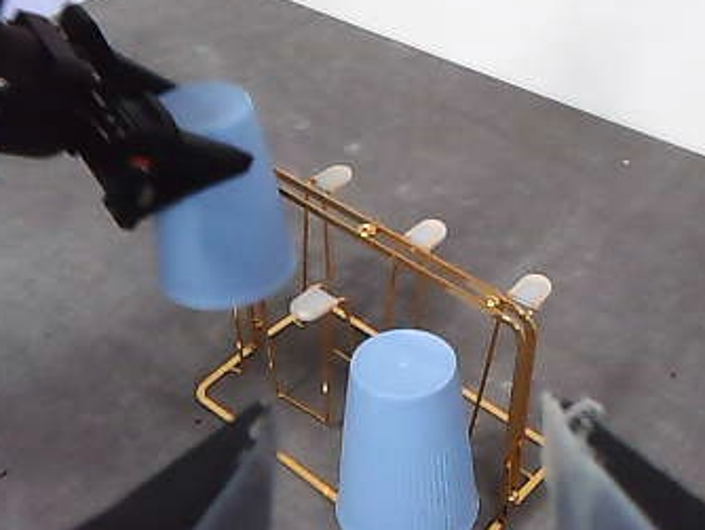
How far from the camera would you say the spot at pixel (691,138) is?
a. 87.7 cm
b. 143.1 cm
a
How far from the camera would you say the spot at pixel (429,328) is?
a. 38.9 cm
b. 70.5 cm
b
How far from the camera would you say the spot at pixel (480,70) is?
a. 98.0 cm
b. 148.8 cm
a
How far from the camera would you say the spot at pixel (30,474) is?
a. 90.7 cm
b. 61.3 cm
b
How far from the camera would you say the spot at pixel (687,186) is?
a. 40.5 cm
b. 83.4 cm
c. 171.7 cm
b
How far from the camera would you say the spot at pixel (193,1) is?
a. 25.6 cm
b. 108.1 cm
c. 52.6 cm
b
